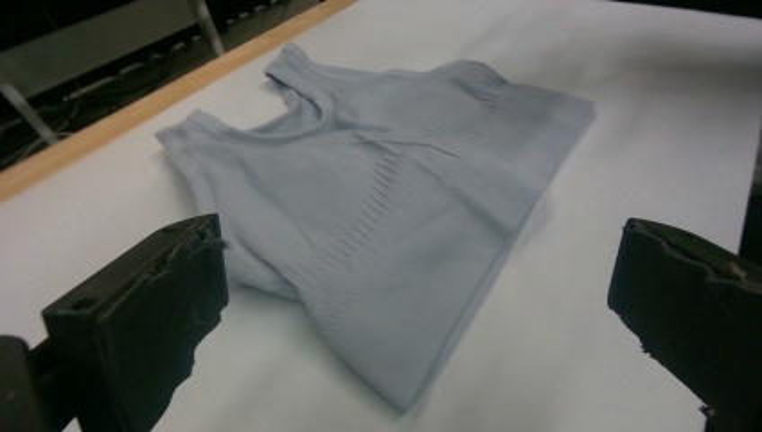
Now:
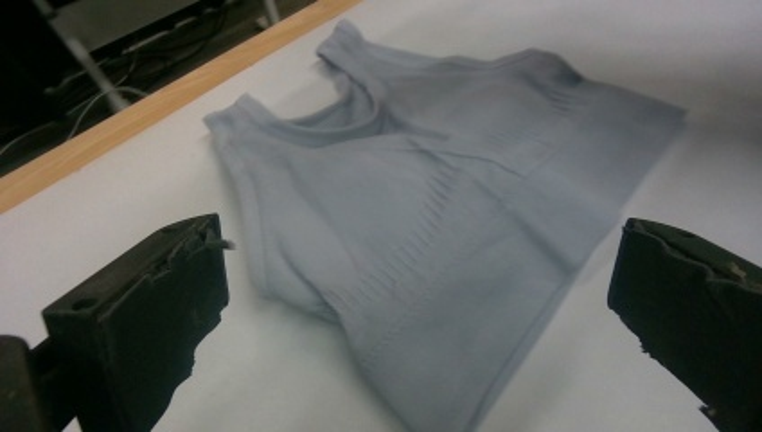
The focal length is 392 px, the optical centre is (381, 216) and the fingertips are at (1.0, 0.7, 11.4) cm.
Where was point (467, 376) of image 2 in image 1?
[422, 333]
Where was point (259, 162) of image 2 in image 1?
[214, 164]
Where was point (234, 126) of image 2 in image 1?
[187, 137]
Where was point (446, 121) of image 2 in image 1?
[388, 119]
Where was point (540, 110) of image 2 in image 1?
[471, 108]
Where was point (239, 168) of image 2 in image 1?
[194, 170]
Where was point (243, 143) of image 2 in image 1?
[197, 149]
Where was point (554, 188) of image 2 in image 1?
[488, 167]
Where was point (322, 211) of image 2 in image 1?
[277, 202]
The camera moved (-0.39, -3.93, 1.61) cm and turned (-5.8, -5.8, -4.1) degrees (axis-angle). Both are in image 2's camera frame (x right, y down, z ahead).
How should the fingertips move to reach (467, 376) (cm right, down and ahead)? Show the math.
Match in image 1: (422, 333)
Lens distortion: small
With the camera's turn undone = (422, 333) rotated by (5.8, 5.8, 4.1) degrees = (454, 296)
Disparity in y = 296 − 376 = -80 px
Pixels from centre = 296 − 216 = 80 px
Depth = (focal length × move down − pixels from centre × move ahead) / disparity = (392 × (-3.93) − 80 × 1.61) / (-80) = (-1540.56 − 128.8) / (-80) = -1669.36 / (-80) = 20.9 cm
Right of the camera = (x − centre x) × depth / focal length = (467 − 381) × 20.9 / 392 = 4.6 cm
Down from the camera = (y − centre y) × depth / focal length = (376 − 216) × 20.9 / 392 = 8.5 cm
Offset = (right, down, depth) − fingertips = (4.6, 8.5, 20.9) − (1.0, 0.7, 11.4) = (3.6, 7.8, 9.5) cm
Between the fingers? no
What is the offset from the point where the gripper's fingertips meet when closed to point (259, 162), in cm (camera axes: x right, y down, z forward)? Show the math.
Match in image 1: (214, 164)
Lens distortion: small
With the camera's turn undone = (214, 164) rotated by (5.8, 5.8, 4.1) degrees = (262, 115)
Disparity in y = 115 − 162 = -47 px
Pixels from centre = 115 − 216 = -101 px
Depth = (focal length × move down − pixels from centre × move ahead) / disparity = (392 × (-3.93) − (-101) × 1.61) / (-47) = (-1540.56 − (-162.61)) / (-47) = -1377.95 / (-47) = 29.3 cm
Right of the camera = (x − centre x) × depth / focal length = (259 − 381) × 29.3 / 392 = -9.1 cm
Down from the camera = (y − centre y) × depth / focal length = (162 − 216) × 29.3 / 392 = -4.0 cm
Offset = (right, down, depth) − fingertips = (-9.1, -4.0, 29.3) − (1.0, 0.7, 11.4) = (-10.1, -4.7, 17.9) cm
Between the fingers? no
